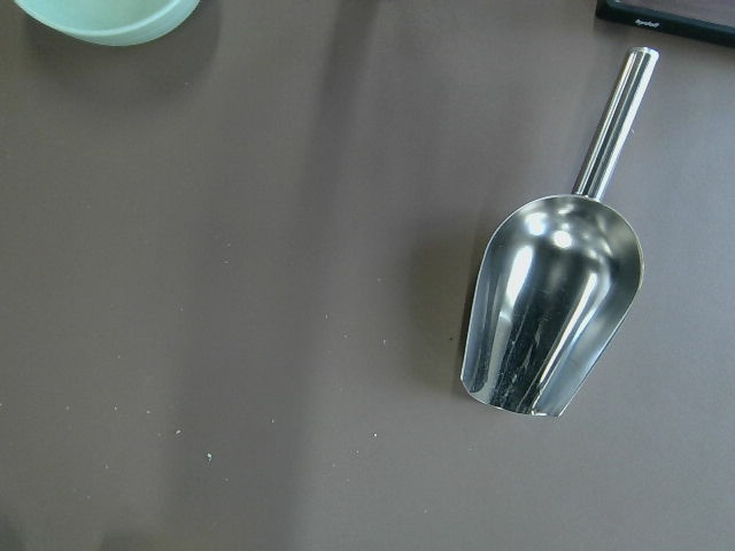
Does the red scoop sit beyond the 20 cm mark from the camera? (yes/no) I can't see the red scoop here.
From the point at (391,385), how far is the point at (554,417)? roughly 11.3 cm
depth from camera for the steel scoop Maybe 33.8 cm.
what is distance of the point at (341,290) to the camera Looks like 36.3 cm.
